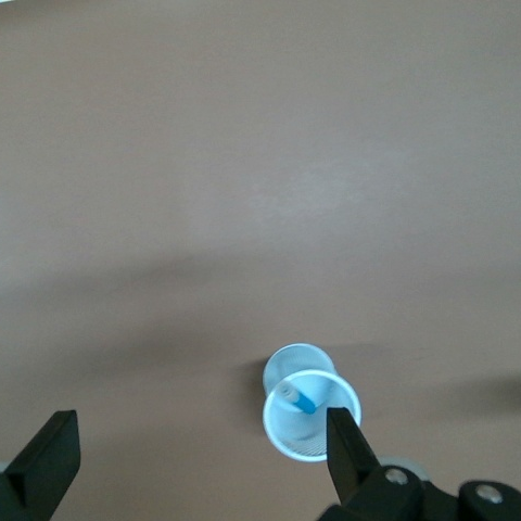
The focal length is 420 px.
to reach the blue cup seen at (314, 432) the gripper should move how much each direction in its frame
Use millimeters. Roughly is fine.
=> 100 millimetres right, 147 millimetres down, 254 millimetres forward
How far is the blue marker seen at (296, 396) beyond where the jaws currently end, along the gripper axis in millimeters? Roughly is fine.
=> 298 millimetres
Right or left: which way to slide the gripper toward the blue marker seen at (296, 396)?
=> Right
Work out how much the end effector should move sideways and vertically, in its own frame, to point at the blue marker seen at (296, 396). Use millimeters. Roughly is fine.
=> 89 millimetres right, 128 millimetres down
